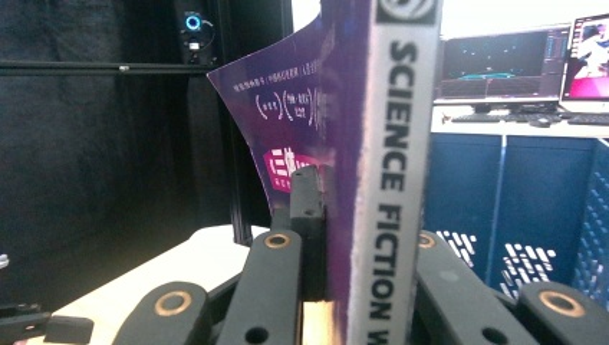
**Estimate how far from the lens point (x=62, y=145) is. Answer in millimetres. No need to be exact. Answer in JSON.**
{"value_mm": 1084}

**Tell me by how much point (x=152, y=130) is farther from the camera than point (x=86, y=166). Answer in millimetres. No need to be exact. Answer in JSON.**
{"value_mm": 224}

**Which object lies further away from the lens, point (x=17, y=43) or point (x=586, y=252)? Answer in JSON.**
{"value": "point (x=17, y=43)"}

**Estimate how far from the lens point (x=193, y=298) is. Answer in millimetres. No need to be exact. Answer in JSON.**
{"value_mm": 58}

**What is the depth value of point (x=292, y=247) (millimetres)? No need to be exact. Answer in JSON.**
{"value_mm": 71}

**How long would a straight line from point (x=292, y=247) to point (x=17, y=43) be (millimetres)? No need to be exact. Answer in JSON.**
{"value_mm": 1318}

